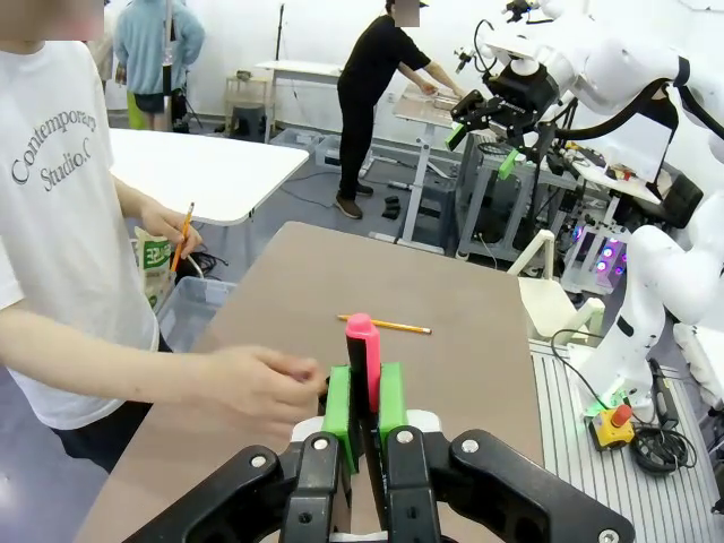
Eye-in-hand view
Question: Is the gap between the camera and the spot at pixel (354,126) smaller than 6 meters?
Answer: yes

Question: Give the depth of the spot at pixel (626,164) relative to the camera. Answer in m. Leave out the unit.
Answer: 2.18

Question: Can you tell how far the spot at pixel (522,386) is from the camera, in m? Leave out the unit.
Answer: 0.69

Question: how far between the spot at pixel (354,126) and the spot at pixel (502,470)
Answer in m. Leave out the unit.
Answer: 2.79

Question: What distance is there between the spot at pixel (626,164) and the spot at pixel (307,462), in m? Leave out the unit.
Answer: 2.79

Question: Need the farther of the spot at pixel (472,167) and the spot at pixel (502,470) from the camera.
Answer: spot at pixel (472,167)

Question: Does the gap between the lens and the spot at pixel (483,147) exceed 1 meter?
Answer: yes

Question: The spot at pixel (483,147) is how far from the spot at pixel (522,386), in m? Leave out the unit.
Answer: 2.11

